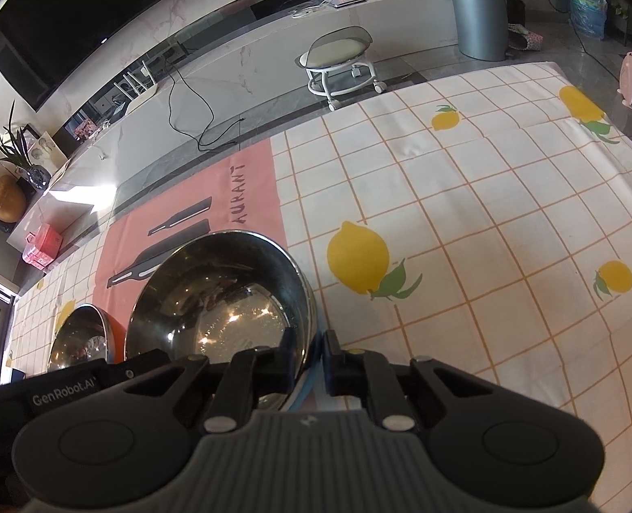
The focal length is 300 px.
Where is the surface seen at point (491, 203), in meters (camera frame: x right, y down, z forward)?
(0.145, -0.045, 0.219)

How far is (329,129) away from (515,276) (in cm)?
25.3

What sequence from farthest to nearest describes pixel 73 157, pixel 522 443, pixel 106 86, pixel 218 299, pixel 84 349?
pixel 73 157 → pixel 106 86 → pixel 84 349 → pixel 218 299 → pixel 522 443

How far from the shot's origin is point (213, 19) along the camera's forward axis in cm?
106.3

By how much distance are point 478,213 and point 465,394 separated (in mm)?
190

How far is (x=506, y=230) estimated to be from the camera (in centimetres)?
20.4

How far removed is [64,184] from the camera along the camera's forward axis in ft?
4.150

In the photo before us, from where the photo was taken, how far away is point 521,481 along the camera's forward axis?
0.033m

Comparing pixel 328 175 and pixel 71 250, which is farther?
pixel 71 250

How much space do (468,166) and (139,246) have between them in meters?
0.385

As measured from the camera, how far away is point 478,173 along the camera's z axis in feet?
0.778

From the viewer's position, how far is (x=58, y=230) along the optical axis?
1.496 m

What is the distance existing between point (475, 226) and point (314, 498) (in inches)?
8.90

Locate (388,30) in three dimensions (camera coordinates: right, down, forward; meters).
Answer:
(0.321, -0.991, 1.035)

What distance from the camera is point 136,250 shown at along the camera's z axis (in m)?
0.343

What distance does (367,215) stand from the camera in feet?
0.829

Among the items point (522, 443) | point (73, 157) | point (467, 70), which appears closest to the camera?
point (522, 443)

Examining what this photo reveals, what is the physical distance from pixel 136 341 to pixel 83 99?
178.9cm

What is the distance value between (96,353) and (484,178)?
39.1 cm

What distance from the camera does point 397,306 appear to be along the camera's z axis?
8.11 inches

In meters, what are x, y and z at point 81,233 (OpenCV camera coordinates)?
(-1.355, -0.146, 1.373)

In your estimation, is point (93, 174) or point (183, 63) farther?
point (93, 174)
